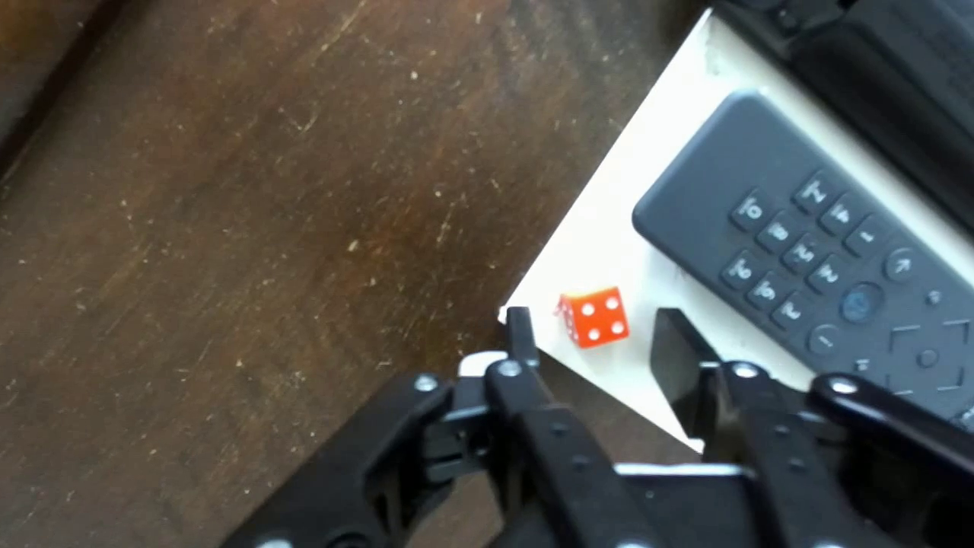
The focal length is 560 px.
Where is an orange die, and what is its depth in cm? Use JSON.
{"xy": [596, 319], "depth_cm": 15.7}
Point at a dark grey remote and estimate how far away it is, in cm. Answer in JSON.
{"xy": [829, 243], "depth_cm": 14.8}
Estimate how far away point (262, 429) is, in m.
0.17
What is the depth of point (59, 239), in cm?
16.1
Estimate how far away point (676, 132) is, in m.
0.17
